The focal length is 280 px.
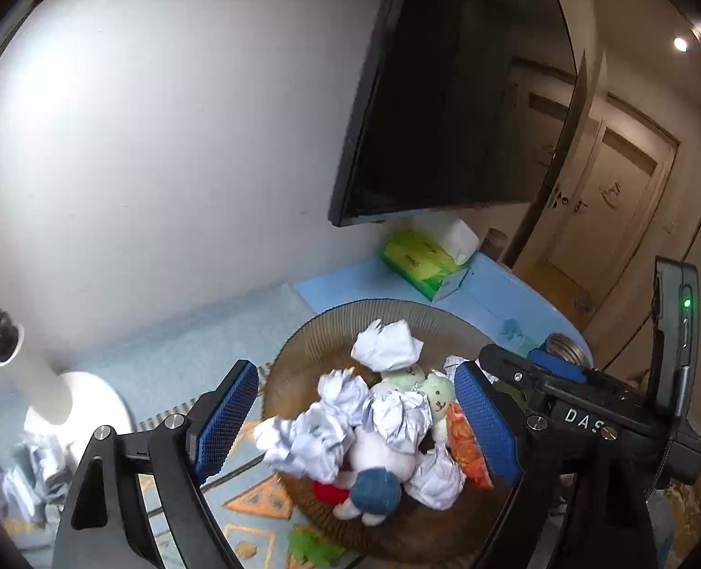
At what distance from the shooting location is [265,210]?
28.1cm

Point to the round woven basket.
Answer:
(311, 338)

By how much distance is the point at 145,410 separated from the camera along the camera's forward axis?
7.99 inches

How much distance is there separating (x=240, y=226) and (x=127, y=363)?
0.656 feet

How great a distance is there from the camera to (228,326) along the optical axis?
31.5 centimetres

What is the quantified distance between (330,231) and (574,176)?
62.68 inches

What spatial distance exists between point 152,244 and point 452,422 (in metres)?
0.307

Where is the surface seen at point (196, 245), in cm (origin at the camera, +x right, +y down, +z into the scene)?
(-15.0, -3.8, 24.5)

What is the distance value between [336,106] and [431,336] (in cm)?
27.8

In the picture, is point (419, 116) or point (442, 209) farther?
point (442, 209)

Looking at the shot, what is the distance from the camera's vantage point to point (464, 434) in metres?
0.195

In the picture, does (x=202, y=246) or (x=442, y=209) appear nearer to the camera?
(x=202, y=246)

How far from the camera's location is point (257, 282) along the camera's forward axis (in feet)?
1.083

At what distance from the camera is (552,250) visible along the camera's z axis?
2.477 metres

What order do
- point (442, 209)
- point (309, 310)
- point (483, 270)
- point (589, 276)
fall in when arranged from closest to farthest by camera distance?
1. point (442, 209)
2. point (309, 310)
3. point (483, 270)
4. point (589, 276)

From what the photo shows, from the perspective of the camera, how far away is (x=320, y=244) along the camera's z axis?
369 mm

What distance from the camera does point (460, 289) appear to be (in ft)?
1.721

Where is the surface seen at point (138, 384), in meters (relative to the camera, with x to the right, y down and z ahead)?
(-0.221, 0.103, 0.219)
